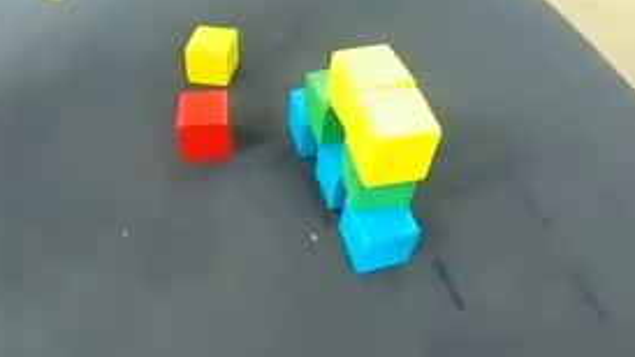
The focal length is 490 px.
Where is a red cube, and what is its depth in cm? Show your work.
Pixel: (205, 121)
Endpoints: (205, 91), (205, 161)
Apparent span = 161 − 91 = 70 px
Real span ≈ 4.2 cm
Depth = focal length × real span / apparent span = 490 × 4.2 / 70 = 29.4 cm
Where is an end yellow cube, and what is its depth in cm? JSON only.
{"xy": [369, 68], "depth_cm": 21.3}
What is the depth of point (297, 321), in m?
0.238
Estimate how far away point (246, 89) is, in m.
0.328
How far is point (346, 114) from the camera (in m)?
0.221
